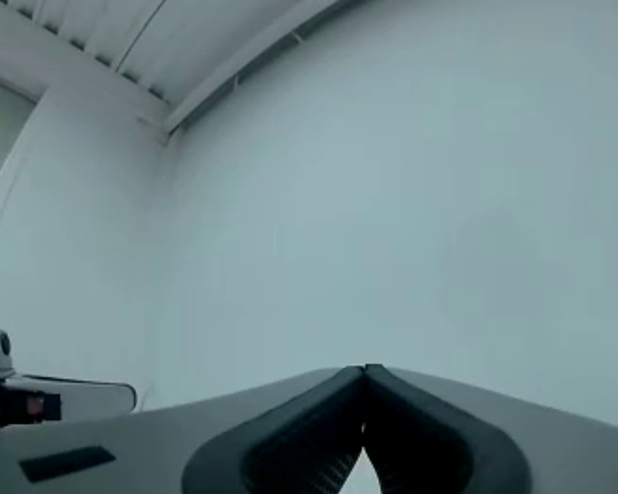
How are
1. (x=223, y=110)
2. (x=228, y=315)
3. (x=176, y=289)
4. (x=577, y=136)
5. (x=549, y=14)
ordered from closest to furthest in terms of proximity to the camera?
(x=577, y=136) → (x=549, y=14) → (x=228, y=315) → (x=176, y=289) → (x=223, y=110)

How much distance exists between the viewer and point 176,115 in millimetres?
1937

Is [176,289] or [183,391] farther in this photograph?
[176,289]

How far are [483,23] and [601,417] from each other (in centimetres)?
116.4

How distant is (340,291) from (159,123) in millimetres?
2034

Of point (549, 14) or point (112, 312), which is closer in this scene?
point (549, 14)

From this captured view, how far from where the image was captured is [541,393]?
0.405 m

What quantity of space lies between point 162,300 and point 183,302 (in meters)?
0.257

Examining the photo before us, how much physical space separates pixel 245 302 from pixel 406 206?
670mm

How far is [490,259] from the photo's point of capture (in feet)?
1.772

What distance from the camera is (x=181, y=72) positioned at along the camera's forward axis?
5.814 feet

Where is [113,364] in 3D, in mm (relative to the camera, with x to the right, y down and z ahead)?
(-1173, 697, 1529)

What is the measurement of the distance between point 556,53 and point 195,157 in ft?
6.220

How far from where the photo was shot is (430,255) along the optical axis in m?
0.639

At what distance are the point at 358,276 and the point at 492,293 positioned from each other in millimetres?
349

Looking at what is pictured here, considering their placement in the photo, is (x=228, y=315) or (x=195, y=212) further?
(x=195, y=212)

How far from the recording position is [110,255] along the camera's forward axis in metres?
1.658

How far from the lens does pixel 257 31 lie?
4.746ft

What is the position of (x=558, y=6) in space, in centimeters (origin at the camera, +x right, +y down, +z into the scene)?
(76.1, -77.4, 50.1)

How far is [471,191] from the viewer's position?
0.604 m

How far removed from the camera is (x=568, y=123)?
46.5 centimetres

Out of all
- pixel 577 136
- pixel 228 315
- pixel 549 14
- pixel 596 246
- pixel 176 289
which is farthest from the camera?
pixel 176 289

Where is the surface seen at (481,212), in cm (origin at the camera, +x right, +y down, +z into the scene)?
(39.8, -7.8, 57.8)
